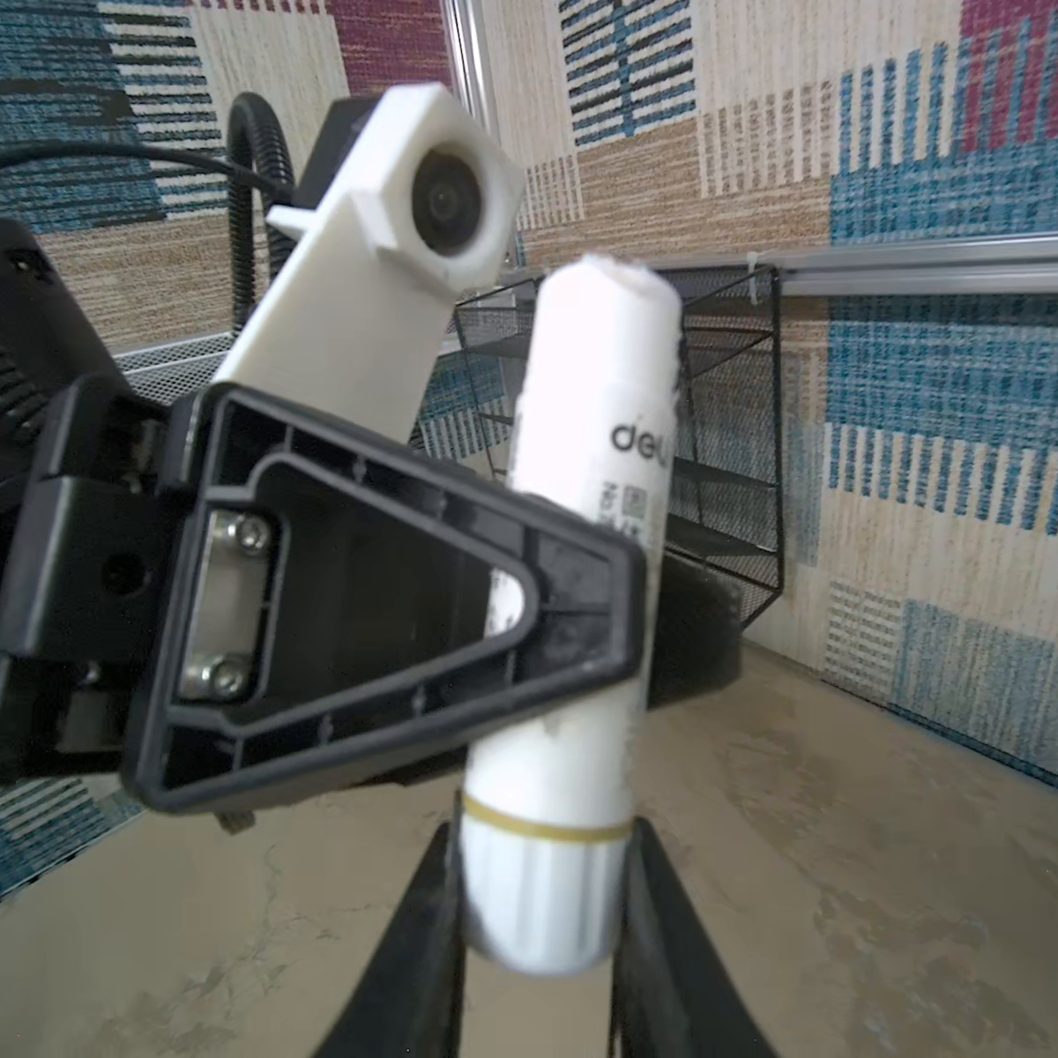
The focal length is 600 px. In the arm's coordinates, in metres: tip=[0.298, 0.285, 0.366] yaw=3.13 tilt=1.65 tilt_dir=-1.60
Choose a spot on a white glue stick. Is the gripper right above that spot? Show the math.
White glue stick: at (548, 795)
Spot straight below the gripper: (536, 862)
Error right in the picture ≈ 0.004 m
Error up in the picture ≈ -0.009 m (measured parallel to the ground, though from here the point appears above the landing spot)
Picture right, in the arm's axes = (cos(yaw), sin(yaw)) = (cos(3.13), sin(3.13)) = (-1.000, 0.012)
Picture up, in the arm's axes = (-sin(yaw), cos(yaw)) = (-0.012, -1.000)
Move = error right × picture right + error up × picture up = 0.004 × (-1.000, 0.012) + (-0.009) × (-0.012, -1.000) = (-0.004, 0.009) m
Target = tip + move = (0.298, 0.285) + (-0.004, 0.009) = (0.294, 0.294) m
Distance to move = √((-0.004)² + 0.009²) = 0.010 m
Lined up (within 0.02 m)? 0.010 < 0.02, so yes
